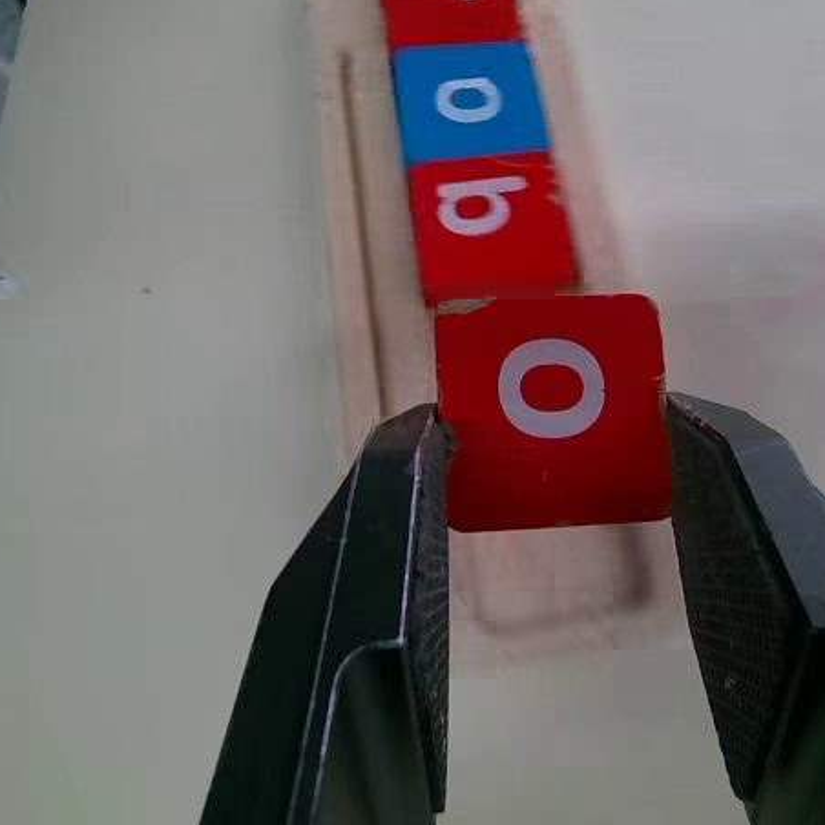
Q: I'm wondering whether the small blue block is less wide than 5.5 cm.
[A] Yes
[B] No
A: [A] Yes
